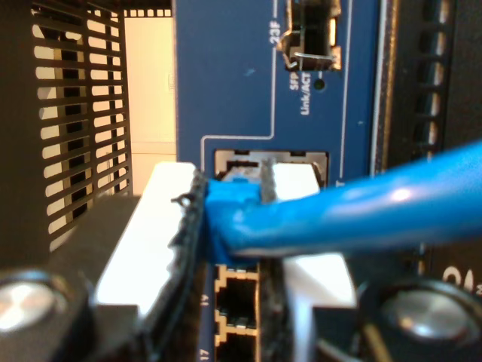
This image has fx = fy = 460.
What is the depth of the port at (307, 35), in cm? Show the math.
Actual size ≈ 1.1 cm
Endpoints: (283, 35), (336, 35)
Apparent size = 336 − 283 = 53 px
Distance from the camera = focal length × actual size ÷ apparent size = 460 × 1.1 ÷ 53 = 9.5 cm
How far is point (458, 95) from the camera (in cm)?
8.7
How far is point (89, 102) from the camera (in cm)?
40.2
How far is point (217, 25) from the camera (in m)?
0.098
